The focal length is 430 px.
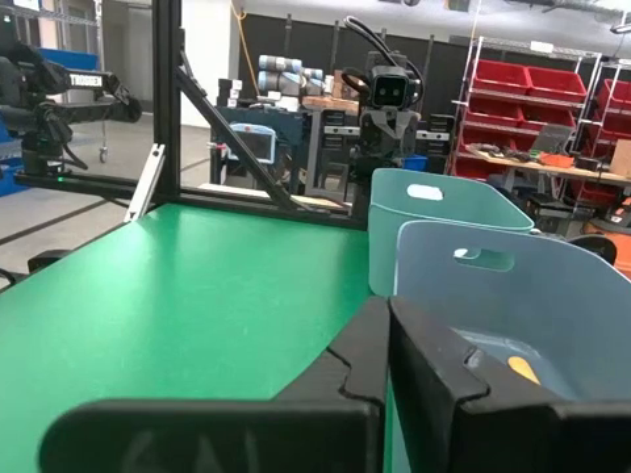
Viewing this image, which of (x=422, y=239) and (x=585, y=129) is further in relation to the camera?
(x=585, y=129)

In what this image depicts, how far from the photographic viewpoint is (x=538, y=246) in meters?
0.40

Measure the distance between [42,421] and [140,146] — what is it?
180.77 inches

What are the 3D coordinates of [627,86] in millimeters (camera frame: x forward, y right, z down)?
(3302, 2552, -1231)

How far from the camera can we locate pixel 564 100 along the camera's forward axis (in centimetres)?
338.5

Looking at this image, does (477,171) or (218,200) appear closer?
(218,200)

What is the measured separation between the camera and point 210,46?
4416 mm

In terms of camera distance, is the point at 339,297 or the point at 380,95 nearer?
the point at 339,297

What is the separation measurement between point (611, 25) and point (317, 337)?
472.2 cm

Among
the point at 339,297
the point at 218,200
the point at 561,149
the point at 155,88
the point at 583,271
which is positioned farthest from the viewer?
the point at 561,149

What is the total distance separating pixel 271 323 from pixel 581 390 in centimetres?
28.5

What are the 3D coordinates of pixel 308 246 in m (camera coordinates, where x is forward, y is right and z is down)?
(0.647, -0.010, 0.015)

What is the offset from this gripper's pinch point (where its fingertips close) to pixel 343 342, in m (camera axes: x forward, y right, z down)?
(-0.031, -0.012, 0.000)

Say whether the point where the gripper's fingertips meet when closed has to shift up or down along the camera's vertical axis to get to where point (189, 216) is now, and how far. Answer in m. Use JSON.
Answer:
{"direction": "up", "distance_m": 0.052}

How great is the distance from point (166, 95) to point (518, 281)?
60.2 centimetres

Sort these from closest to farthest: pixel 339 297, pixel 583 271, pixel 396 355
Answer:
1. pixel 396 355
2. pixel 583 271
3. pixel 339 297

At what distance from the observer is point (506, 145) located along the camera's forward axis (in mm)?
3518

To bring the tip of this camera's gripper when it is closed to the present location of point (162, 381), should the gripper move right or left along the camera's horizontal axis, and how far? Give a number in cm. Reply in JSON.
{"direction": "left", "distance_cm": 13.6}

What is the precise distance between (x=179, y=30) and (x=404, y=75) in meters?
0.37

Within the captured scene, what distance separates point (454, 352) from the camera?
0.233 ft

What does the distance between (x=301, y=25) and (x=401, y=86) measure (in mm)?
4141

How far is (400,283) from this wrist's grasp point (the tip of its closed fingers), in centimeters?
30.4

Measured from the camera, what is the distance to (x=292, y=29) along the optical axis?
425.4 cm

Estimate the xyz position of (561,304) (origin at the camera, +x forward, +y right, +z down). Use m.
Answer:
(0.388, 0.234, 0.064)

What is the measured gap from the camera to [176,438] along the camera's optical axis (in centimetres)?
3.6

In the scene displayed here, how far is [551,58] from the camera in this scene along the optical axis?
3610mm

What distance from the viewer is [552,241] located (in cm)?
39.6
